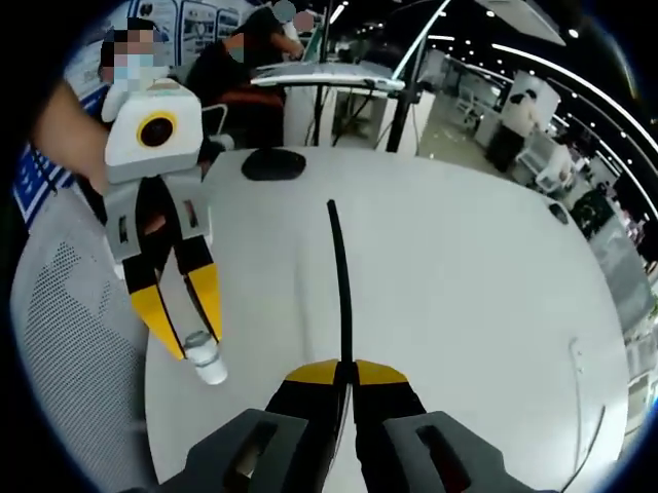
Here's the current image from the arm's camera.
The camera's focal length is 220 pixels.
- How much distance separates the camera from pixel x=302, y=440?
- 4.4cm
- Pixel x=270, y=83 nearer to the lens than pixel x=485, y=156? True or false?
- True
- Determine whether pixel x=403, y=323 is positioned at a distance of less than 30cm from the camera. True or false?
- True
